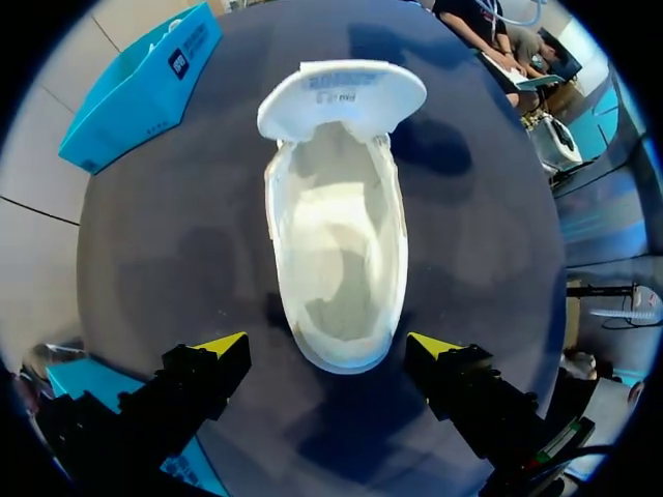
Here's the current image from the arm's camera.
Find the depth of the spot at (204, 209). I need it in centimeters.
23.0 cm
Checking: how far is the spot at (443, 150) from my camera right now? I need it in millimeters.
237 mm
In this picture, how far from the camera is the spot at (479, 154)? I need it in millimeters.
237 mm
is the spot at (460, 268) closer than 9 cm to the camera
no
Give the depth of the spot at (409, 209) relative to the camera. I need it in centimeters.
22.7 cm
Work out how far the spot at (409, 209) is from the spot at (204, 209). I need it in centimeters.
23.9 cm
